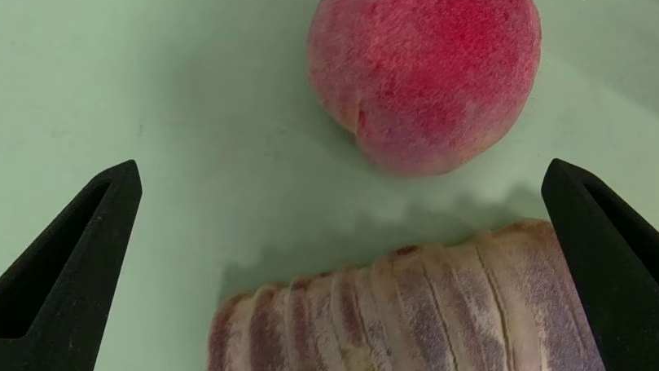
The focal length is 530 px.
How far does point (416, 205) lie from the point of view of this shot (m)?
0.209m.
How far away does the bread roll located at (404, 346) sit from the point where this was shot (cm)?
16.9cm.
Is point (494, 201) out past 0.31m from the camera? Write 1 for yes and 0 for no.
0
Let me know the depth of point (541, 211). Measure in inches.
8.2in.
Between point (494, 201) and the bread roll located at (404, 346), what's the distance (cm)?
7.1cm.
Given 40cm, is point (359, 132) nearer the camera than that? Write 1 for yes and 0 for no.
1
